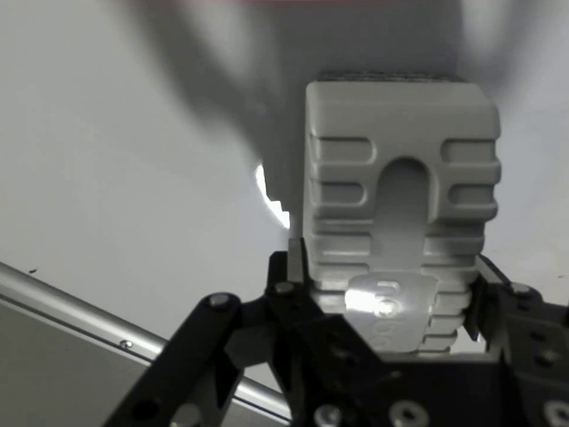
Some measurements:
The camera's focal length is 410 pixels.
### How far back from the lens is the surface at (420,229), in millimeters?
Estimated at 129 millimeters.

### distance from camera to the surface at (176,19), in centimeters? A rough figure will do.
Close to 13 centimeters.

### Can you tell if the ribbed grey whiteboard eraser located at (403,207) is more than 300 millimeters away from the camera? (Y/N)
N

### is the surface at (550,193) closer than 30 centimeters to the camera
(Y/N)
Y

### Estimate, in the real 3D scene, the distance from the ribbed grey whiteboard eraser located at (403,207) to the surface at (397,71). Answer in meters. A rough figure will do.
Just about 0.05 meters.

